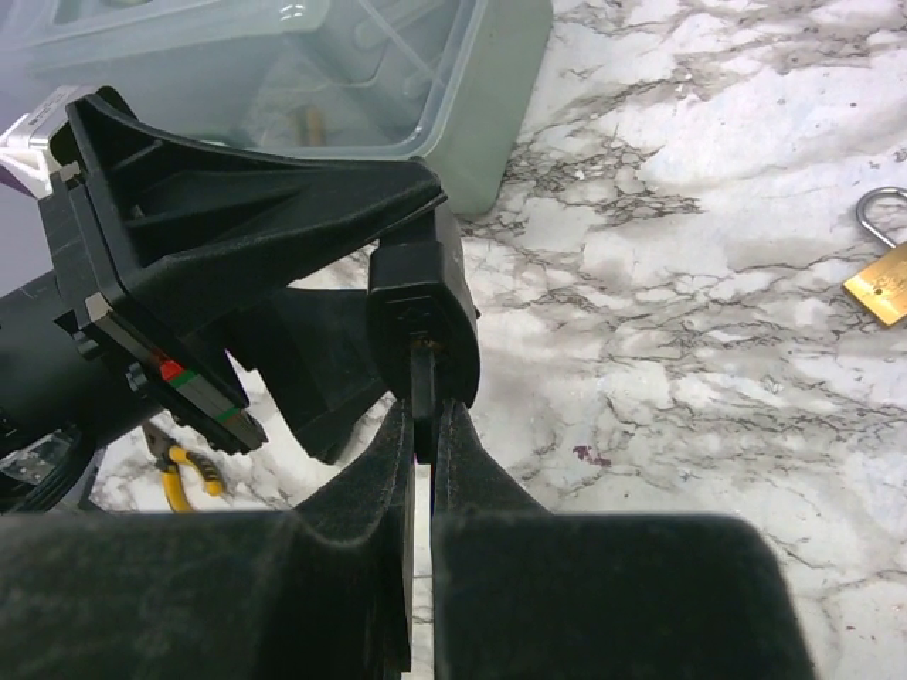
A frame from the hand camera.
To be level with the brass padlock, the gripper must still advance 12 centimetres.
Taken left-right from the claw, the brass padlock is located 23 centimetres right.
